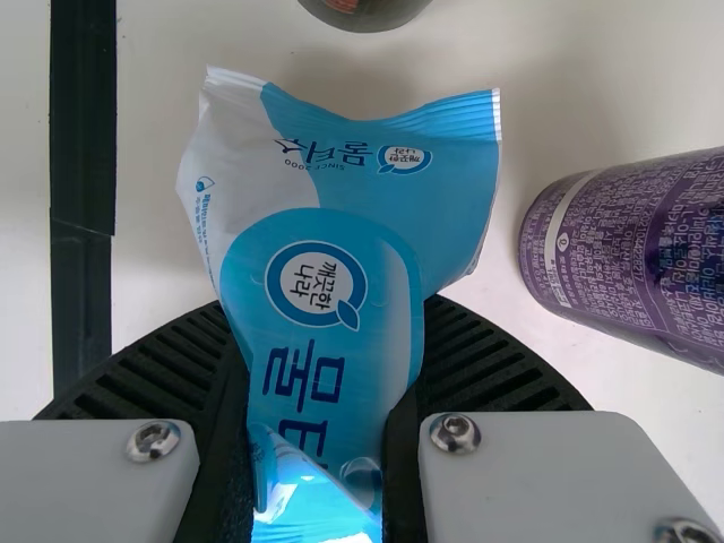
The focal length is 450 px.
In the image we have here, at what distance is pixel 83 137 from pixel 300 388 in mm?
121

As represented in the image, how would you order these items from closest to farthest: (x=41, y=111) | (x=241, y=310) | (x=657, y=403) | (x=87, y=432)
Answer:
(x=87, y=432), (x=241, y=310), (x=41, y=111), (x=657, y=403)

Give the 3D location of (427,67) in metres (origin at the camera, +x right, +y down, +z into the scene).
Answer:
(0.023, -0.073, 0.159)

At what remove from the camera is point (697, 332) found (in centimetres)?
9.9

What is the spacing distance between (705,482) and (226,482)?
227mm

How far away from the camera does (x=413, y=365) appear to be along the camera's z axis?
0.275ft

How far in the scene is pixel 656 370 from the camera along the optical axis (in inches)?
7.37

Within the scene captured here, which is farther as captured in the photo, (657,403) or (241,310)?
(657,403)

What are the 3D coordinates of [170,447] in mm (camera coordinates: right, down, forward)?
(-27, 25, 62)

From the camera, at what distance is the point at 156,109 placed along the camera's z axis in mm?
146

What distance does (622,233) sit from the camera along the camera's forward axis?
4.61 inches

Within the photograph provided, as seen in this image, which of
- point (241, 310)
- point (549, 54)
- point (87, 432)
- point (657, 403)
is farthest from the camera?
point (657, 403)

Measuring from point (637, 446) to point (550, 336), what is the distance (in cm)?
12.1

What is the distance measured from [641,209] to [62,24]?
0.592 feet

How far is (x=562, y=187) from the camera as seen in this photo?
159 mm

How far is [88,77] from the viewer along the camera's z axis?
0.467ft

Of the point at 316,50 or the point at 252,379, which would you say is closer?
the point at 252,379

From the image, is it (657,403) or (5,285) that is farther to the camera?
(657,403)

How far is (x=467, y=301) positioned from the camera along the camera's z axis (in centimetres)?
17.1

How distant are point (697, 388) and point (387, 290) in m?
0.182

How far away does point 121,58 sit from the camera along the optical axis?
5.64 inches

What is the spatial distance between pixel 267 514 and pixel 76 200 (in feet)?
0.396

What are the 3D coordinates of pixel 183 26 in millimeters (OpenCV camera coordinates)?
(-59, -81, 145)
